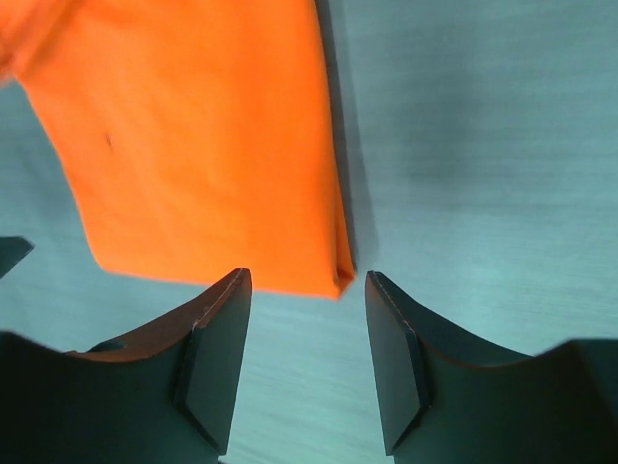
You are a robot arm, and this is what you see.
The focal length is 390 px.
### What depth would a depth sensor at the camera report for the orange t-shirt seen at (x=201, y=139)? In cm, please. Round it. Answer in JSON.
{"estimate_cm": 21}

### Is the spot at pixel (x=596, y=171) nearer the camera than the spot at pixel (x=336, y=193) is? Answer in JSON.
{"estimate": true}

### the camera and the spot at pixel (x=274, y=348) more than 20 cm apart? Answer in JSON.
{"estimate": true}

